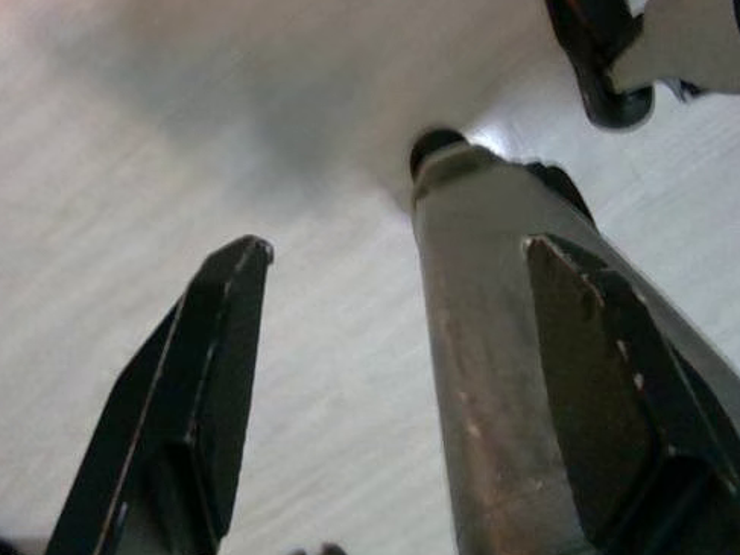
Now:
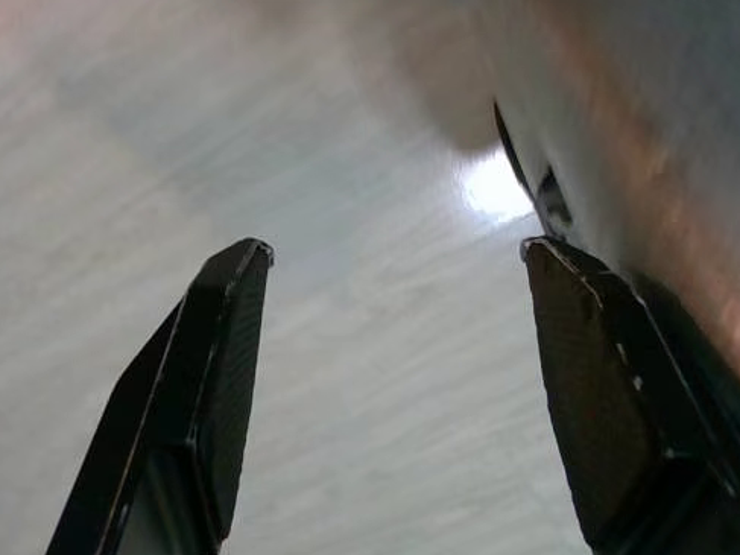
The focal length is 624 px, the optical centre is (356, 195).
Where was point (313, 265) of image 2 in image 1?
[298, 187]
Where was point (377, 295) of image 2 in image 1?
[357, 207]
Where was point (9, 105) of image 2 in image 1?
[10, 76]
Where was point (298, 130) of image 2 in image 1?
[272, 67]
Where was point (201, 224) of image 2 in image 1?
[194, 163]
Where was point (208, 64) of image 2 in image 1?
[188, 17]
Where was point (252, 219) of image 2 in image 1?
[240, 152]
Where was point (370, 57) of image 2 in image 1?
out of view
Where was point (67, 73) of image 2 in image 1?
[62, 40]
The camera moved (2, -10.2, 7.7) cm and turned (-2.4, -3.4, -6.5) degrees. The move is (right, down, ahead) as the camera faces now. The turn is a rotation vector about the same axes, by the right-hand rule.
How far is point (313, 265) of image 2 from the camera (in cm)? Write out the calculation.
In image 1: (298, 187)
Lens distortion: small
With the camera's turn undone = (298, 187) rotated by (2.4, 3.4, 6.5) degrees = (338, 157)
Parallax in y = 157 − 265 = -108 px
Pixels from centre = 157 − 195 = -38 px
Depth = (focal length × move down − pixels from centre × move ahead) / parallax = (624 × (-10.2) − (-38) × 7.7) / (-108) = (-6364.8 − (-292.6)) / (-108) = -6072.2 / (-108) = 56.2 cm
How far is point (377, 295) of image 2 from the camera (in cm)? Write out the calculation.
In image 1: (357, 207)
Lens distortion: small
With the camera's turn undone = (357, 207) rotated by (2.4, 3.4, 6.5) degrees = (394, 183)
Parallax in y = 183 − 295 = -112 px
Pixels from centre = 183 − 195 = -12 px
Depth = (focal length × move down − pixels from centre × move ahead) / parallax = (624 × (-10.2) − (-12) × 7.7) / (-112) = (-6364.8 − (-92.4)) / (-112) = -6272.4 / (-112) = 56.0 cm
